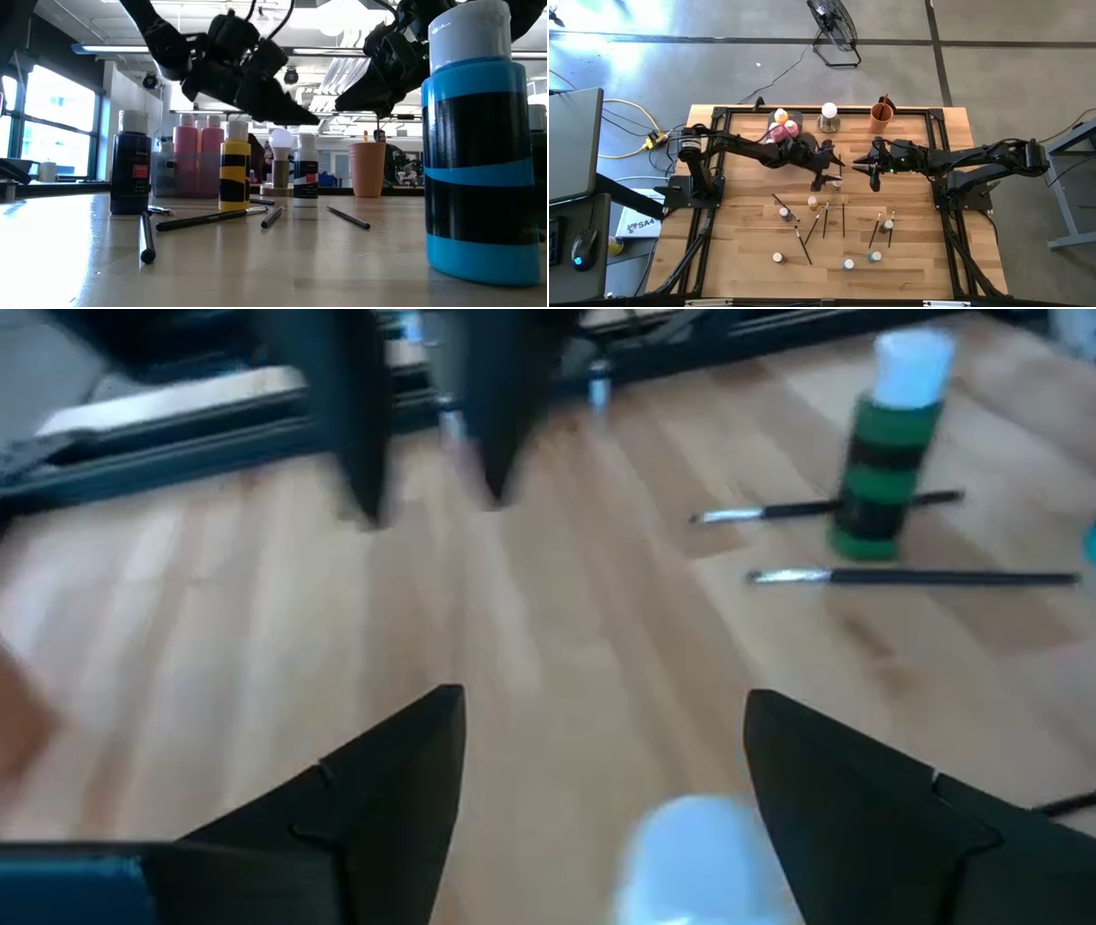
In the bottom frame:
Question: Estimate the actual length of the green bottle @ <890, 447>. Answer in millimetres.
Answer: It's 102 mm long.

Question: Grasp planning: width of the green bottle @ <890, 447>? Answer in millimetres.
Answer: Something like 31 mm.

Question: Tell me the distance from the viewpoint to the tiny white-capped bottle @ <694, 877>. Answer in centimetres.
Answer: 11.0 cm from the camera.

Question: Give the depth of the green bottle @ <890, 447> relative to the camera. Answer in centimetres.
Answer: I'd estimate 26.1 cm.

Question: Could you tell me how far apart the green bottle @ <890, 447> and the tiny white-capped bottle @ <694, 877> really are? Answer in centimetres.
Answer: approx 22.2 cm

